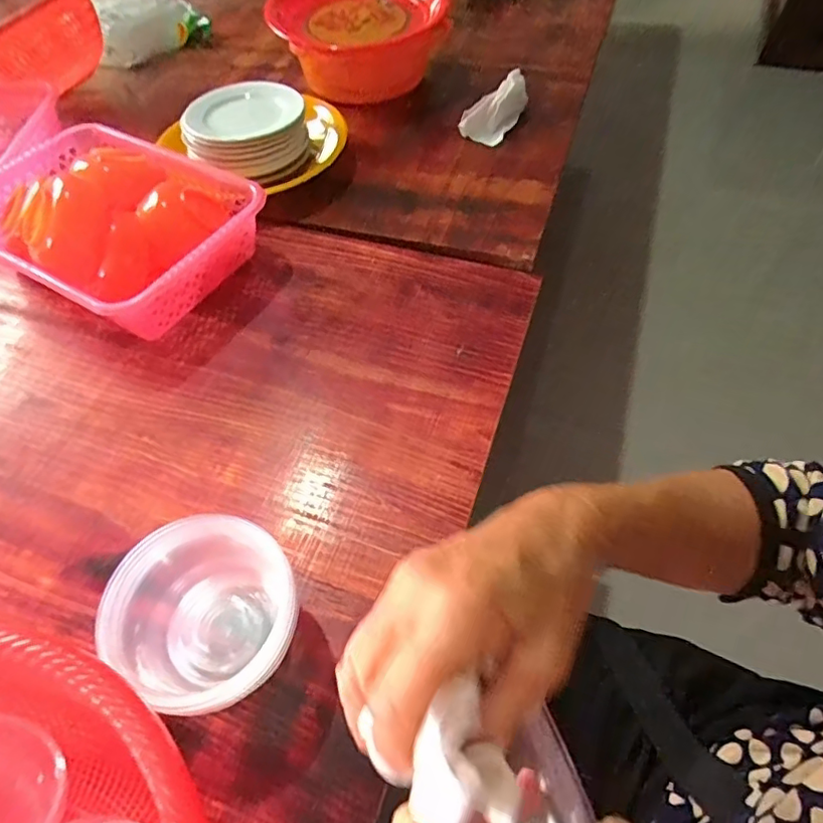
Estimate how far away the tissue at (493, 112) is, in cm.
74.6
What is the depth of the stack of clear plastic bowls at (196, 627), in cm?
37.7
